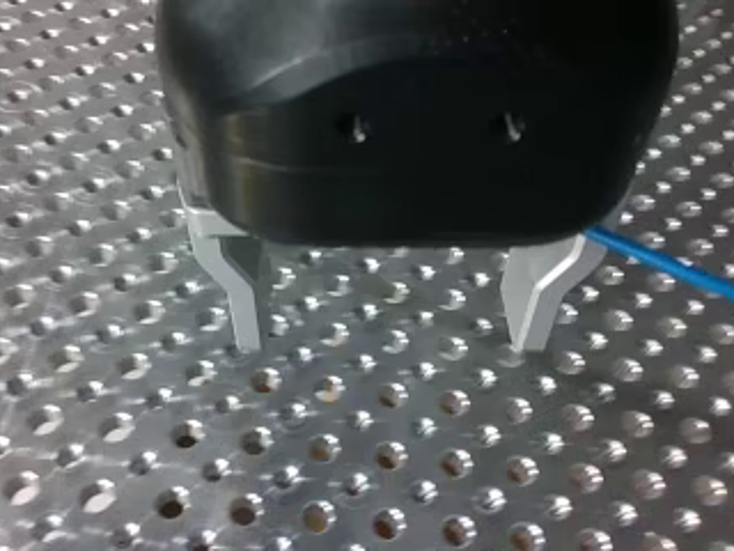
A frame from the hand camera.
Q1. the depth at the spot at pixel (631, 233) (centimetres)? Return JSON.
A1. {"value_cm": 27.7}

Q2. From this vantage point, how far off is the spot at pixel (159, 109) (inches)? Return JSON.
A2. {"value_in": 10.8}

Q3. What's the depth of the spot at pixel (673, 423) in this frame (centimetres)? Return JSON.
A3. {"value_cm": 23.0}

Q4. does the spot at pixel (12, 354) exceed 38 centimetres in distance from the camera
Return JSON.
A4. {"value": false}

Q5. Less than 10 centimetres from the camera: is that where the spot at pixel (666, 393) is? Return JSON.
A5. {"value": false}

